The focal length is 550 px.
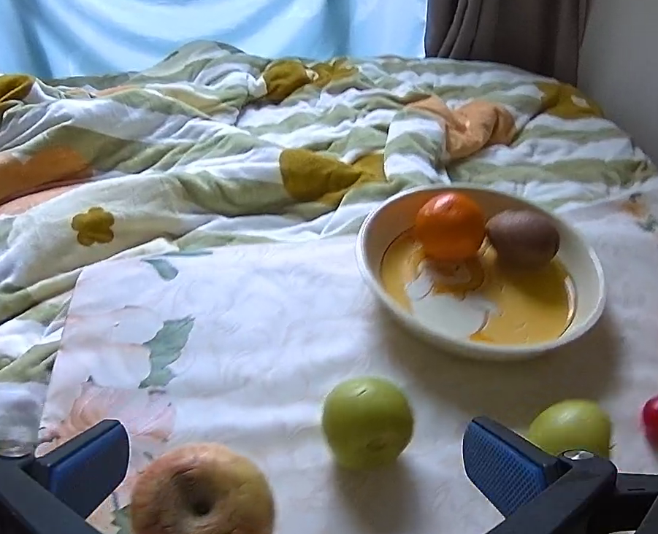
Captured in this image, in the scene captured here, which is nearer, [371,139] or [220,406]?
[220,406]

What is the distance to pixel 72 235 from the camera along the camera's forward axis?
0.71 metres

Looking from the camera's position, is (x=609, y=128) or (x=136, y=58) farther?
(x=136, y=58)

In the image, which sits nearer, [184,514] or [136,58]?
[184,514]

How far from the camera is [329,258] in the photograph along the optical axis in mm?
441

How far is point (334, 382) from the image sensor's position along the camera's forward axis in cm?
34.3

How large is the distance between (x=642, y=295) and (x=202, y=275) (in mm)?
370

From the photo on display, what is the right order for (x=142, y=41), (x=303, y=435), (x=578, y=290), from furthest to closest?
(x=142, y=41)
(x=578, y=290)
(x=303, y=435)

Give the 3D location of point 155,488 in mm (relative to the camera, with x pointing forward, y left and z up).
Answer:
(222, 77, -99)

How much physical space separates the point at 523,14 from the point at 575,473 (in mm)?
1572

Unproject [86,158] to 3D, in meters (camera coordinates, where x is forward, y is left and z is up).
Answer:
(0.851, 0.409, 0.190)

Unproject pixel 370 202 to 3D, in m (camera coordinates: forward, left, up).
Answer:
(0.737, -0.057, 0.088)

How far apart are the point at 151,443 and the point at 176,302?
0.410ft

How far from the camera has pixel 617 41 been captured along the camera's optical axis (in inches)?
45.84

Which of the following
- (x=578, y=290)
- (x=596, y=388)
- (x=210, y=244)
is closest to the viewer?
(x=596, y=388)

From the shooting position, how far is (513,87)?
3.899 ft

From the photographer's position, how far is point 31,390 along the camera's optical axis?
0.52 m

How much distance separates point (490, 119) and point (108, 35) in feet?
3.51

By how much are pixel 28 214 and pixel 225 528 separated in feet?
2.24

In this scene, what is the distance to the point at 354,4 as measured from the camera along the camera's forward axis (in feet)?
4.79

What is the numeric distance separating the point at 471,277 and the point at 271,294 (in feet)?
0.51

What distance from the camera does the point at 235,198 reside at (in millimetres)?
799

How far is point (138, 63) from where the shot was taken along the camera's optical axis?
1432 mm
